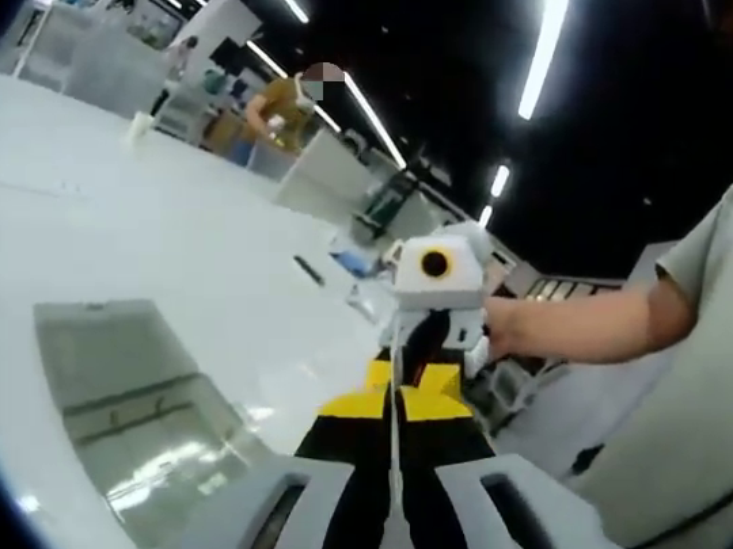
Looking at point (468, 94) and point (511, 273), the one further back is point (511, 273).
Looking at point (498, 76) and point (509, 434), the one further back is point (498, 76).
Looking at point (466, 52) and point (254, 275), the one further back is point (466, 52).
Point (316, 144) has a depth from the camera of 1.1 meters.
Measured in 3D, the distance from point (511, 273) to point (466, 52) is 4.4 meters.
